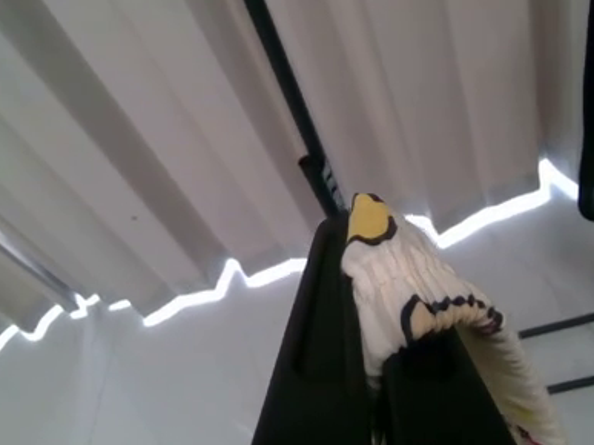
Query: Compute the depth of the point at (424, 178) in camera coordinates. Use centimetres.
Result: Maybe 129 centimetres.
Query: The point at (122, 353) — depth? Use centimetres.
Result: Depth: 157 centimetres.
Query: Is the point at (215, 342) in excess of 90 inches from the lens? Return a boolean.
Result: False
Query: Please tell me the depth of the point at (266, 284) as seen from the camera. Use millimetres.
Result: 1560 millimetres from the camera.
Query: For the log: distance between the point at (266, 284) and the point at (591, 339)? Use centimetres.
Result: 89 centimetres
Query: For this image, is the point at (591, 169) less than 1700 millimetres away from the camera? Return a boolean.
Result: True
